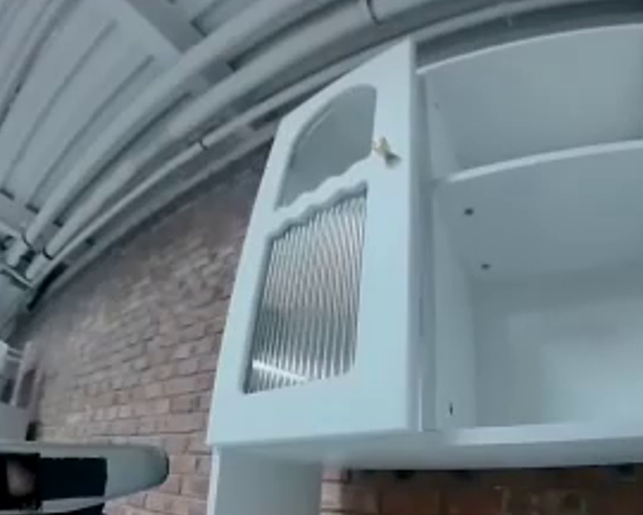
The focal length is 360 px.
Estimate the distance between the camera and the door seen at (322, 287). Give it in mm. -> Roughly 422 mm.
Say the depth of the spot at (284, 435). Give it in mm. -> 329 mm.
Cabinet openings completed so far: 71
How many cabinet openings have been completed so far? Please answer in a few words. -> 71 cabinet openings
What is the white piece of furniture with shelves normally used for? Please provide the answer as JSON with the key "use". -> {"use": "storing and displaying household items"}
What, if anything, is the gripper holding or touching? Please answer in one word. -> Nothing
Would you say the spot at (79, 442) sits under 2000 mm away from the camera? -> Yes.
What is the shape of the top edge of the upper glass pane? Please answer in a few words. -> A rounded arch
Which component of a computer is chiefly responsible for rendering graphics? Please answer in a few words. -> The graphics processing unit
